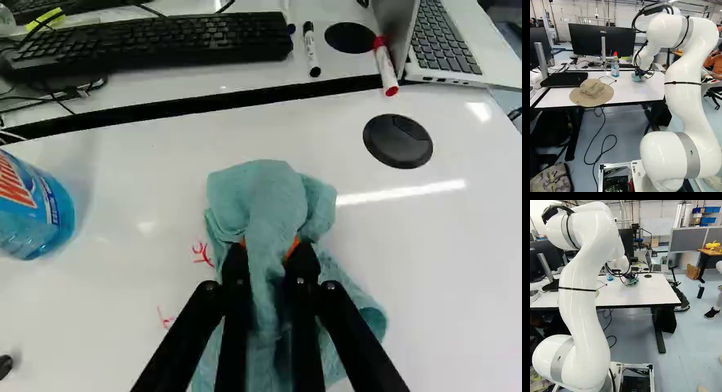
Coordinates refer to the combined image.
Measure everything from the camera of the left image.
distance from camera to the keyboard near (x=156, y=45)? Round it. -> 29 cm
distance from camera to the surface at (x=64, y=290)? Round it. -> 19 cm
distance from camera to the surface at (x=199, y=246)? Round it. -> 21 cm
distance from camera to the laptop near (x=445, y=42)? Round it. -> 31 cm
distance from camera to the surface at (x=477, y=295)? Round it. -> 19 cm
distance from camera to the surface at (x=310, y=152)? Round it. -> 26 cm
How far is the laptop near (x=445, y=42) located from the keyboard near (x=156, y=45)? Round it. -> 46 cm
